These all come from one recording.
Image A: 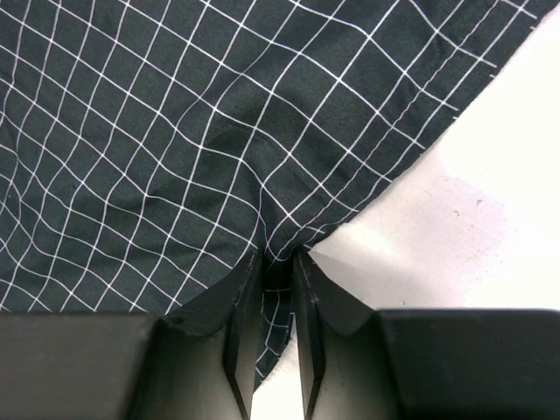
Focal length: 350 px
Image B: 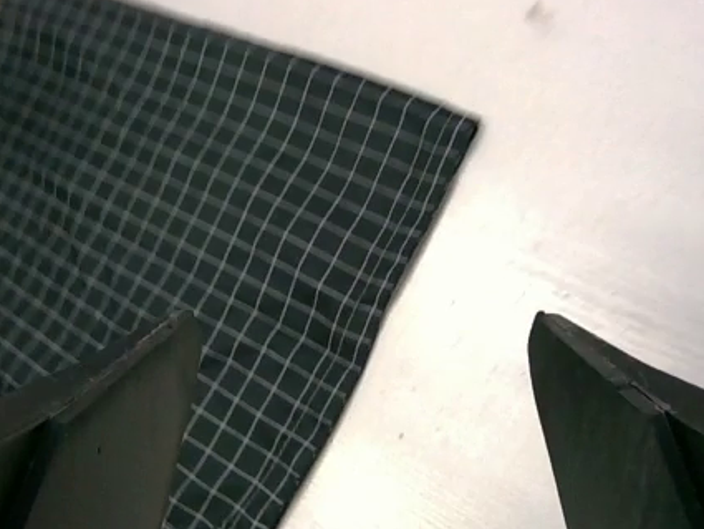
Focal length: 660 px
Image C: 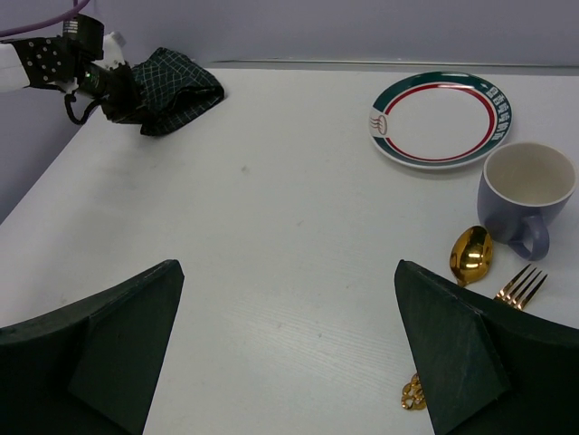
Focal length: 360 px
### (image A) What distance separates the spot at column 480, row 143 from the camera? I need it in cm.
12.1 cm

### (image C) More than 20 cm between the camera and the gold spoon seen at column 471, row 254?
Yes

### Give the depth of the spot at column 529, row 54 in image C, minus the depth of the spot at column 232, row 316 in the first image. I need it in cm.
48.9 cm

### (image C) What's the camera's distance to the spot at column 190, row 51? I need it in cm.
84.8 cm

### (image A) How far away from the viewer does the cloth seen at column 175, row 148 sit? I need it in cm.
14.7 cm

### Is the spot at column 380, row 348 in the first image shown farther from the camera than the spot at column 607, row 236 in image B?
No

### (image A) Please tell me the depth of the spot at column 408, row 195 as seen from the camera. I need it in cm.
13.2 cm

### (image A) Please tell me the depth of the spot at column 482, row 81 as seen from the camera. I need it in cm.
11.7 cm

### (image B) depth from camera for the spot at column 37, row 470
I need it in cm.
8.0 cm

